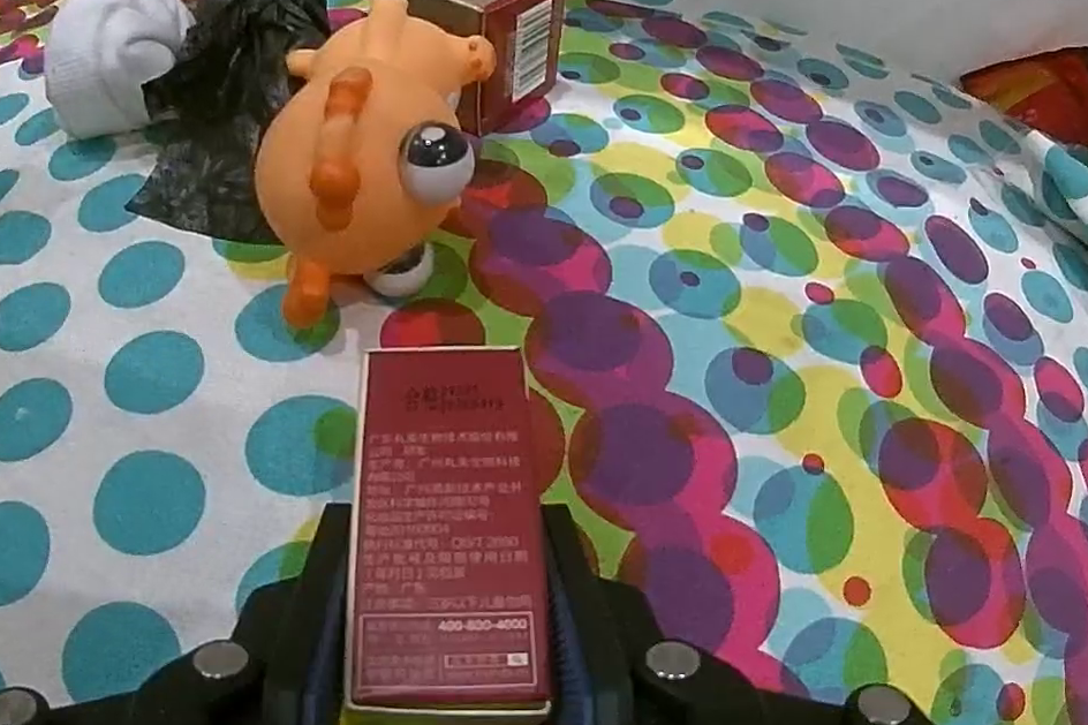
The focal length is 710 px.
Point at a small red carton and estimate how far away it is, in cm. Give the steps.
Pixel: (445, 594)
Edge pixels: (353, 540), (542, 540)
Size in pixels = 542 - 353 = 189 px
Real size ≈ 2.7 cm
Distance from the camera = focal length · real size / size in pixels = 710 · 2.7 / 189 = 10.1 cm
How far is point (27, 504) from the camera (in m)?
0.131
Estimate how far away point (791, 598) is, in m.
0.119
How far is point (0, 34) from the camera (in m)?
0.282
